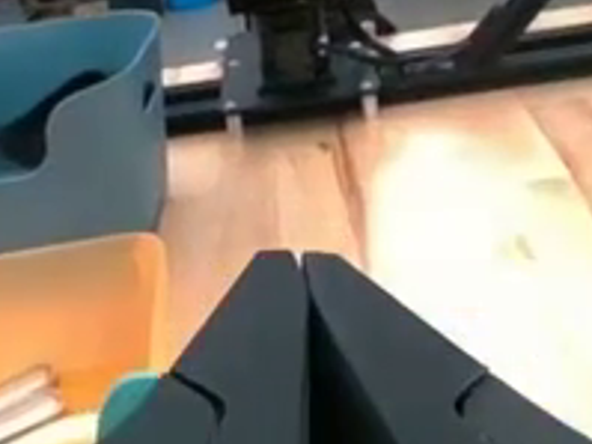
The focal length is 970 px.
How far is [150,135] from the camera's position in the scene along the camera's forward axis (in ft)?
1.979

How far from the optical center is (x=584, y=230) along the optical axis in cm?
55.9

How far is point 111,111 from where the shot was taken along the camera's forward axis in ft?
1.823

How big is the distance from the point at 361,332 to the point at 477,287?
447 mm

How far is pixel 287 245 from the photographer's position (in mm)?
590

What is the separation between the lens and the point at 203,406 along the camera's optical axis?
0.234 feet

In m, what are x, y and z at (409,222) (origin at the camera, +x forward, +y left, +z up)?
(0.597, -0.067, 0.001)

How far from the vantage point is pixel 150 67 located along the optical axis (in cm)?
59.9

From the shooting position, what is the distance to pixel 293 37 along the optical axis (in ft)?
2.450

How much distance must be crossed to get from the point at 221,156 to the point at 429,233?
8.08 inches

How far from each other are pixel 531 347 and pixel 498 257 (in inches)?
3.36

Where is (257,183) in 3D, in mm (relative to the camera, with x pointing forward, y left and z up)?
(674, 28, 28)

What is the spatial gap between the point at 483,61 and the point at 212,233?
287 millimetres

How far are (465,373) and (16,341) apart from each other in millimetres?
451

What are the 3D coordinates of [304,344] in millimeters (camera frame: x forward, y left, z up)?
(84, -1, -10)

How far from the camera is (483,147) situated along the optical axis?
26.78 inches

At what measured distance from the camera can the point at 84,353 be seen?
497 millimetres
